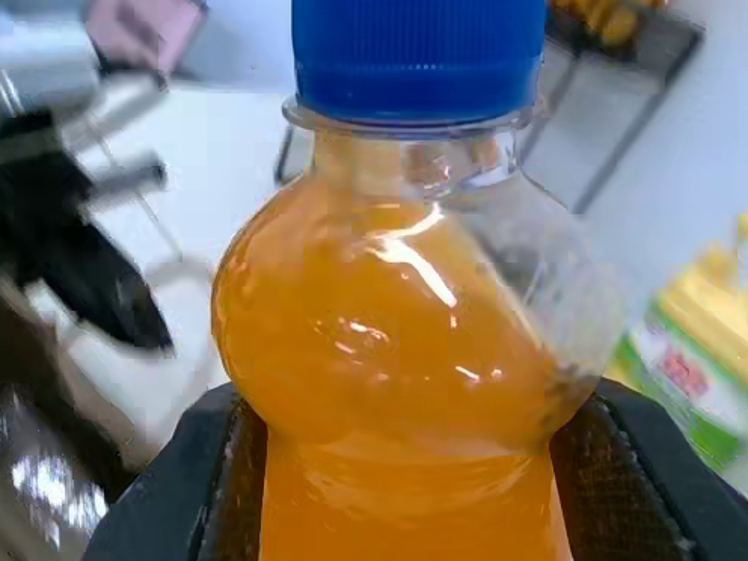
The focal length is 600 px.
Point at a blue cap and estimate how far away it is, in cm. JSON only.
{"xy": [392, 47], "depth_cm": 6.0}
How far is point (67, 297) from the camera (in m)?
0.238
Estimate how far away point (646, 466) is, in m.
0.068
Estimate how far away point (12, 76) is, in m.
0.211
